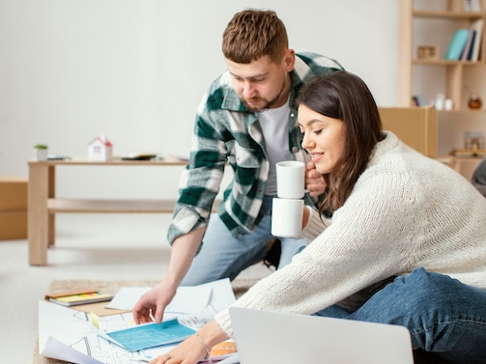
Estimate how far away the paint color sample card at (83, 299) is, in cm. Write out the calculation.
Edges: (47, 300), (112, 295)
Physical size ≈ 20.7 cm
Size in the image = √((112 - 47)² + (300 - 295)²) = 65 px
Focal length ≈ 730 px
Depth = focal length × physical size / size in the image = 730 × 20.7 / 65 = 232.5 cm
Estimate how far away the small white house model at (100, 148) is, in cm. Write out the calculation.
Edges: (100, 135), (100, 161)
Physical size ≈ 12.2 cm
Size in the image = 161 - 135 = 26 px
Depth = focal length × physical size / size in the image = 730 × 12.2 / 26 = 342.5 cm
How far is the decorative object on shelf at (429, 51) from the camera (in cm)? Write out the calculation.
Edges: (417, 52), (439, 52)
Physical size ≈ 16.4 cm
Size in the image = 439 - 417 = 22 px
Depth = focal length × physical size / size in the image = 730 × 16.4 / 22 = 544.2 cm
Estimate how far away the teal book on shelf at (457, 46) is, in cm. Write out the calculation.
Edges: (463, 28), (451, 60)
Physical size ≈ 25.5 cm
Size in the image = √((463 - 451)² + (60 - 28)²) = 34 px
Depth = focal length × physical size / size in the image = 730 × 25.5 / 34 = 547.5 cm
